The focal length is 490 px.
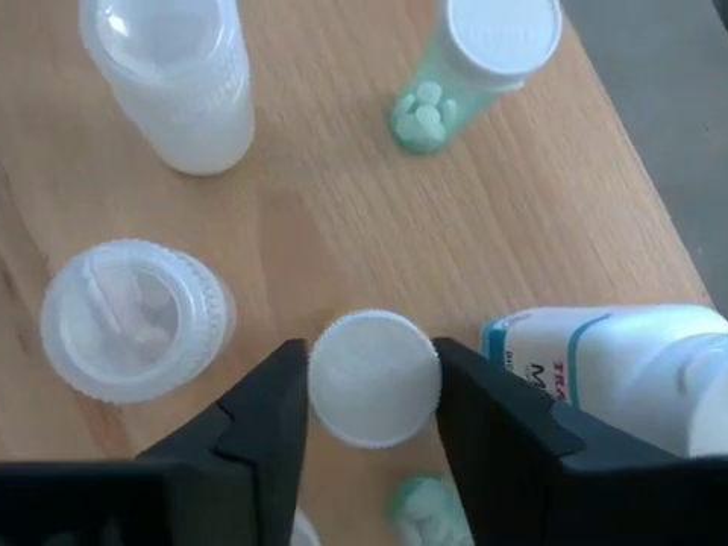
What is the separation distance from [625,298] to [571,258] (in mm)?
24

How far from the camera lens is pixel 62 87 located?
0.147 metres

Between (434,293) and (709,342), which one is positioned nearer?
(709,342)

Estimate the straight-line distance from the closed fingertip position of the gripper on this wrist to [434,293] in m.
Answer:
0.059

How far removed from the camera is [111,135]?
0.489ft

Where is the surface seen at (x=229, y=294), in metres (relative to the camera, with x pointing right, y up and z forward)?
(-0.042, -0.007, 0.152)

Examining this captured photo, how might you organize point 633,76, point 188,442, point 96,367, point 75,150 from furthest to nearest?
point 633,76 > point 75,150 > point 96,367 > point 188,442

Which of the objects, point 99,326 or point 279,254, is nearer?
point 99,326

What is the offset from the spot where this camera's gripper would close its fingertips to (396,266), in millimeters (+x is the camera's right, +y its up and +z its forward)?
(7, 21, 53)

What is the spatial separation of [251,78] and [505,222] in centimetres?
9.7

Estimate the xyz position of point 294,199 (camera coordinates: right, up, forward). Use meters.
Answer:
(-0.023, 0.024, 0.159)

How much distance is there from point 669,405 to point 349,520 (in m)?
0.105

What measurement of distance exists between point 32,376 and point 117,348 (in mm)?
238

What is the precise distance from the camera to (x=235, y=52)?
10.3 centimetres

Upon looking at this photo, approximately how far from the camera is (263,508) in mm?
63

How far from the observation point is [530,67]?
107mm

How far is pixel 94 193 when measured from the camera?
14.7cm

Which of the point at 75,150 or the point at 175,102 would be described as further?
the point at 75,150

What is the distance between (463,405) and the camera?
87 mm

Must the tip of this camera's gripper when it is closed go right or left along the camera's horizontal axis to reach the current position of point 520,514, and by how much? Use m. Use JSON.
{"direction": "right", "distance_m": 0.018}

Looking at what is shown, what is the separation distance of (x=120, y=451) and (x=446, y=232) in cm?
23.6

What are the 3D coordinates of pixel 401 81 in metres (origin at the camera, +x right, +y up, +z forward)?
(0.012, 0.065, 0.167)

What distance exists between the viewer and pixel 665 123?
4.398 feet

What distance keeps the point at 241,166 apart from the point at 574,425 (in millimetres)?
124

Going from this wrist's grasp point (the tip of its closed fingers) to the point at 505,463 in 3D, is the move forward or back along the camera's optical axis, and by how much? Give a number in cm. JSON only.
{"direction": "back", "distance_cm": 3.7}

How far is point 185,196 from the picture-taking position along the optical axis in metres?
0.152

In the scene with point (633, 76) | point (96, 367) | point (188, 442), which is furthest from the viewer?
point (633, 76)
